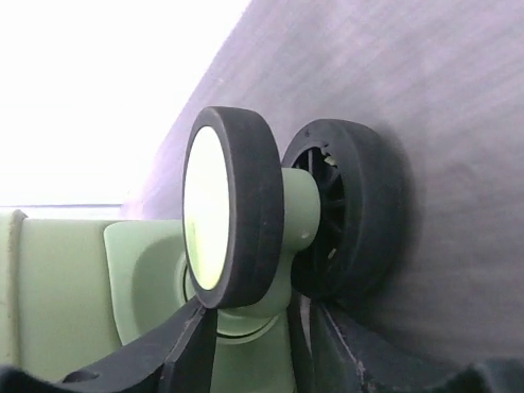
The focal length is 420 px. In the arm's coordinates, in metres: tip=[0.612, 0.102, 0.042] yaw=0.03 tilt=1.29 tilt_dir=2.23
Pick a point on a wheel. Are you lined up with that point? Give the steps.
Wheel: at (237, 205)
Where the gripper would land, going straight down: (316, 295)
Error right in the picture ≈ 0.043 m (as if seen from straight overhead; perspective puts the point's pixel left of the landing spot)
Error up in the picture ≈ 0.027 m
Picture right, in the arm's axes = (cos(yaw), sin(yaw)) = (cos(0.03), sin(0.03)) = (1.000, 0.030)
Picture up, in the arm's axes = (-sin(yaw), cos(yaw)) = (-0.030, 1.000)
Move = error right × picture right + error up × picture up = 0.043 × (1.000, 0.030) + 0.027 × (-0.030, 1.000) = (0.042, 0.028) m
Target = tip + move = (0.612, 0.102) + (0.042, 0.028) = (0.654, 0.130) m
Length of the move = √(0.042² + 0.028²) = 0.050 m
Lined up (within 0.02 m)? 0.050 ≥ 0.02, so no
